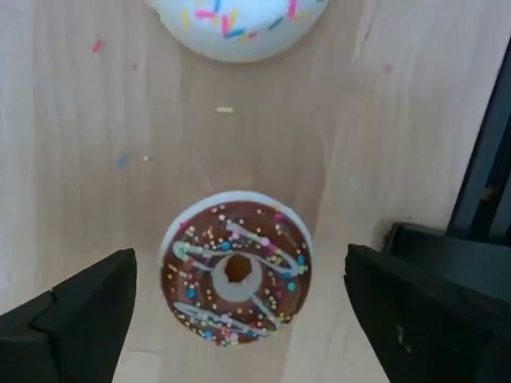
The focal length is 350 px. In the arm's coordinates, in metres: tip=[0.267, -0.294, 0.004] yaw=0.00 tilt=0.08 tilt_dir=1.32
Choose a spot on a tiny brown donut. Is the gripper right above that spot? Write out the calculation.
Tiny brown donut: pixel (234, 269)
Where the gripper would land: (237, 254)
Gap right in the image ≈ -0.001 m
Gap up in the image ≈ -0.004 m
Image right, in the arm's axes = (cos(yaw), sin(yaw)) = (cos(0.00), sin(0.00)) = (1.000, 0.000)
Image up, in the arm's axes = (-sin(yaw), cos(yaw)) = (0.000, 1.000)
Move = gap right · image right + gap up · image up = -0.001 · (1.000, 0.000) + (-0.004) · (0.000, 1.000) = (-0.001, -0.004) m
New position = tip + move = (0.267, -0.294) + (-0.001, -0.004) = (0.266, -0.298) m
Distance to move = √((-0.001)² + (-0.004)²) = 0.004 m
Lined up (within 0.02 m)? 0.004 < 0.02, so yes
